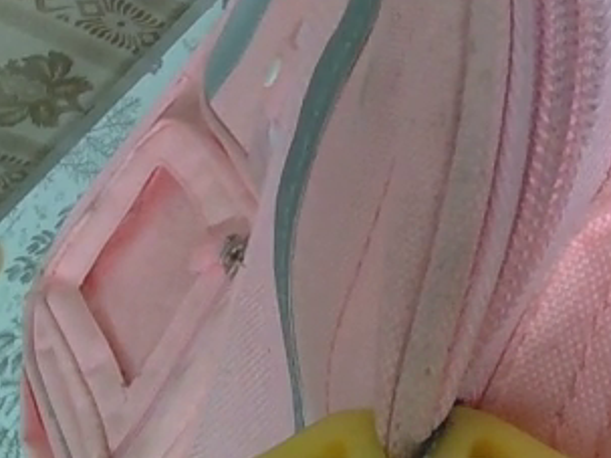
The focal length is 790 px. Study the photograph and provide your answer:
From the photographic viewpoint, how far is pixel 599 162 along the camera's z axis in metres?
0.093

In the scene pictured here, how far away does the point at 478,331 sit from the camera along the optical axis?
0.283ft

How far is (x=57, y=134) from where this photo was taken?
54.7 centimetres

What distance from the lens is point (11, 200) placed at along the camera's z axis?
556mm

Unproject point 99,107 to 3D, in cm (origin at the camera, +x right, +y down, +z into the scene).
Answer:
(-13.3, -8.0, 52.3)

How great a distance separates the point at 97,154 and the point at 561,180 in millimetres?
441

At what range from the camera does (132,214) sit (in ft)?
1.161

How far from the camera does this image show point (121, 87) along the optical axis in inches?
20.18

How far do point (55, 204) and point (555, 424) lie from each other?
462 mm

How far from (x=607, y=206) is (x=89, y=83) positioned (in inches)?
18.73

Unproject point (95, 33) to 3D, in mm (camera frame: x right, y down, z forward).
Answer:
(-129, -122, 494)

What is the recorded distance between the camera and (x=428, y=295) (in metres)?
0.086

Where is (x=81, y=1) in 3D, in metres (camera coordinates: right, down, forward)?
(-0.132, -0.136, 0.472)

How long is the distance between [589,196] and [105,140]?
437 millimetres

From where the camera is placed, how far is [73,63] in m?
0.508

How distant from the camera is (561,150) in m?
0.089
